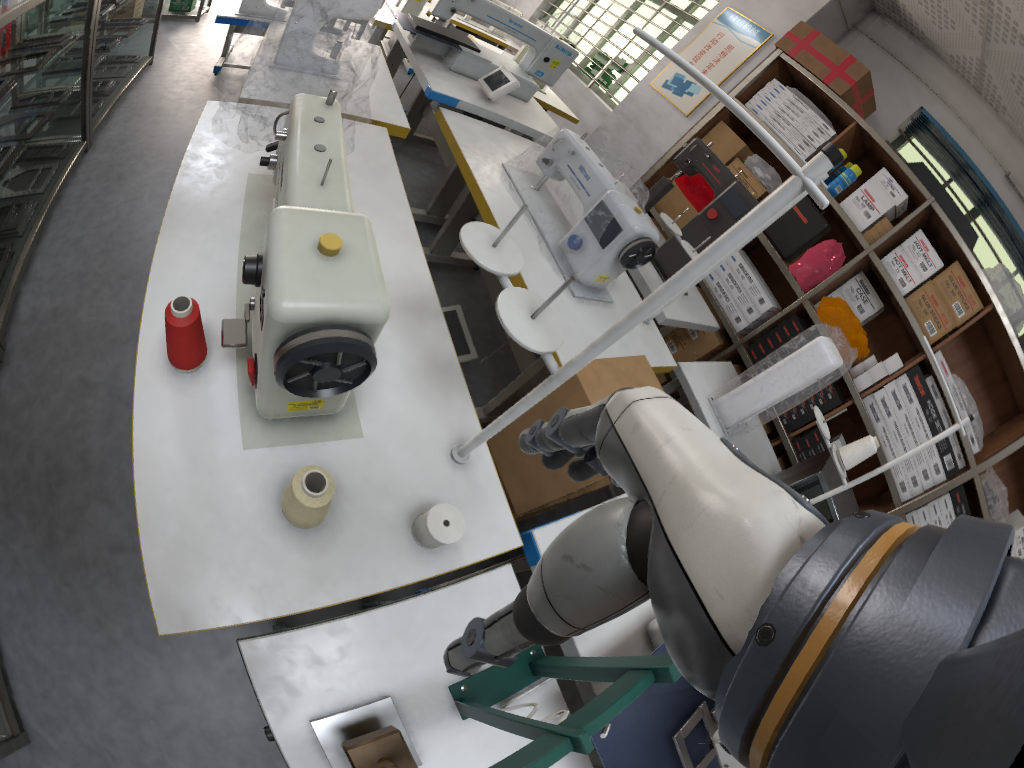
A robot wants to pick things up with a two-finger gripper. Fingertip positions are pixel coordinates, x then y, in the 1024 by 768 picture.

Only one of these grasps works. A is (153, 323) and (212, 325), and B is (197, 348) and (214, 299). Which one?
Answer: A

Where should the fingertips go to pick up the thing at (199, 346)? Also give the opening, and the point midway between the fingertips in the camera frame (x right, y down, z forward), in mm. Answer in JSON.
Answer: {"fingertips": [[159, 329], [208, 319]], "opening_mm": 70, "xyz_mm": [-414, -75, 396]}

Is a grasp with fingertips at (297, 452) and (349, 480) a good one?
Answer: No

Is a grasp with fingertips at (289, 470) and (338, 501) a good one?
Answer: Yes

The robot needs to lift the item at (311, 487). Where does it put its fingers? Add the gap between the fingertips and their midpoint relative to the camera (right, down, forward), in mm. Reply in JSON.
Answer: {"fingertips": [[283, 477], [337, 507]], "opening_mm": 69, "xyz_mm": [-225, 122, 409]}

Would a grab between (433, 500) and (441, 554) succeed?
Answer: Yes

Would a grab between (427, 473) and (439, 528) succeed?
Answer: No

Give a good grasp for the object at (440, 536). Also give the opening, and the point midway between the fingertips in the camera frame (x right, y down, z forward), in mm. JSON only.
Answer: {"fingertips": [[425, 503], [449, 552]], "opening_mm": 76, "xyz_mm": [-104, 199, 535]}

